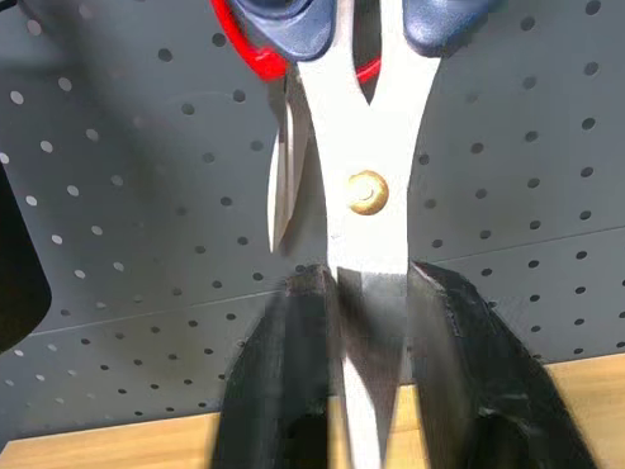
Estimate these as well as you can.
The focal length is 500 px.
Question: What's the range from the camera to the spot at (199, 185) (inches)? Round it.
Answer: 10 inches.

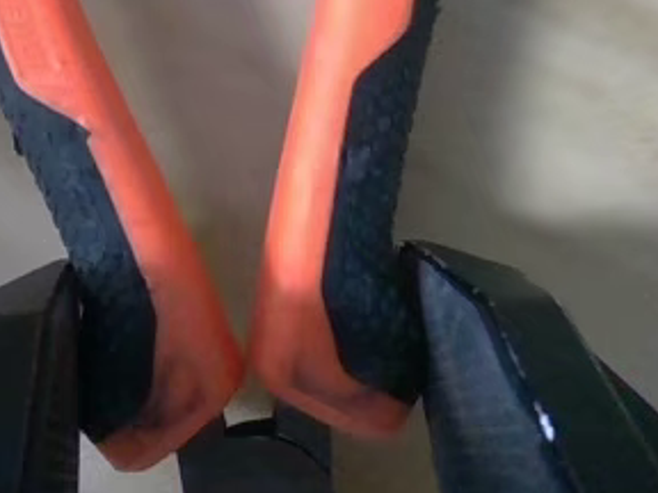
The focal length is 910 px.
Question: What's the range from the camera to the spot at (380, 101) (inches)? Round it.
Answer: 4 inches.

